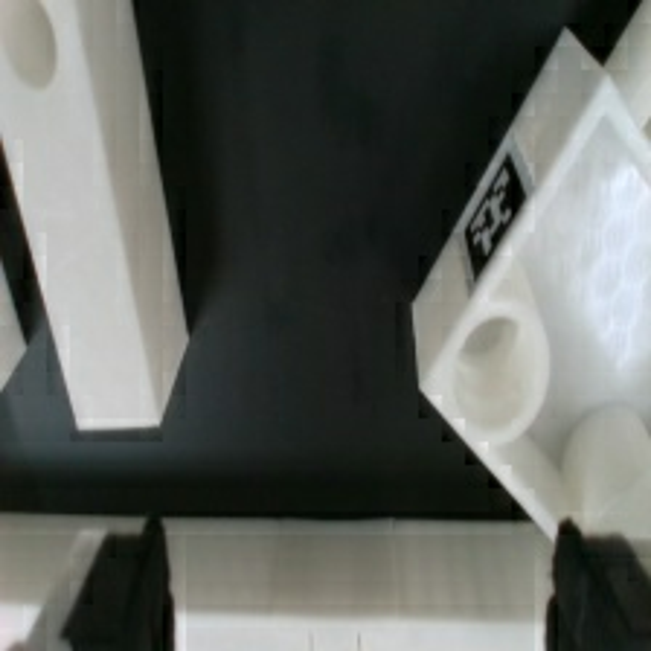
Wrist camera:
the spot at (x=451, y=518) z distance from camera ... 0.205 metres
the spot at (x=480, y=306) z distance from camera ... 0.138 metres
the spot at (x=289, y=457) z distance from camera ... 0.201 metres
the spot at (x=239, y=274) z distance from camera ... 0.176 metres
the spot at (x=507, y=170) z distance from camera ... 0.143 metres
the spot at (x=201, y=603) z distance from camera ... 0.189 metres
